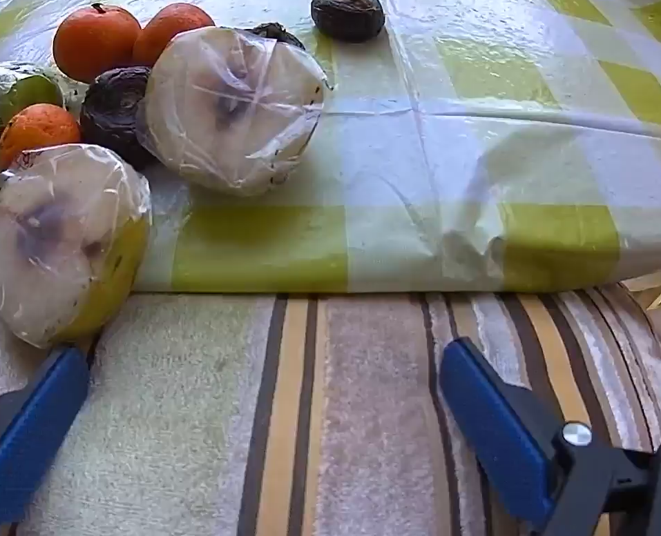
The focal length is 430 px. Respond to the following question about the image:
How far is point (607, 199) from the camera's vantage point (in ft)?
0.500

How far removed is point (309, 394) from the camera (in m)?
0.105

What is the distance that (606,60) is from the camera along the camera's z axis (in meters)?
0.206

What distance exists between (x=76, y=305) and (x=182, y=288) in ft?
0.133

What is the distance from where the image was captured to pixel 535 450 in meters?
0.071

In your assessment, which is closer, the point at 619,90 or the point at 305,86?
the point at 305,86

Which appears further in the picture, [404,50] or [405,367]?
[404,50]

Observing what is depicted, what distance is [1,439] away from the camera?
0.198 ft

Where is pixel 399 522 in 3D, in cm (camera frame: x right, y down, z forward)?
(1.7, 5.7, 8.2)

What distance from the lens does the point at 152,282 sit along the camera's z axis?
0.130 m

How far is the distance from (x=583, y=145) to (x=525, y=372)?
4.43 inches

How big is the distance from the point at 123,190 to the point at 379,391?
8.5 centimetres

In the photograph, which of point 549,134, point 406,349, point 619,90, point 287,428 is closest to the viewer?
point 287,428

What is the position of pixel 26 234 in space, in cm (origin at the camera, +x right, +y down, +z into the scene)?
(-8.7, -0.8, 10.0)

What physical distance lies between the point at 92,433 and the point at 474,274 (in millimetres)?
125

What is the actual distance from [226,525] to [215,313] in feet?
0.211

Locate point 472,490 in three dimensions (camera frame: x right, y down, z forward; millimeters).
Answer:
(35, 53, 87)

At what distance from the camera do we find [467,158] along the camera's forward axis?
157 millimetres

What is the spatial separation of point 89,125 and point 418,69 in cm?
14.8

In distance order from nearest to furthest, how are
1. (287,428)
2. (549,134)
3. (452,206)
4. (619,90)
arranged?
(287,428) < (452,206) < (549,134) < (619,90)

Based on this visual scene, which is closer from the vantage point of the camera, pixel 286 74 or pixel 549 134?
pixel 286 74

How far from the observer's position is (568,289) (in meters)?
0.150

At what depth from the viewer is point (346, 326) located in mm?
125
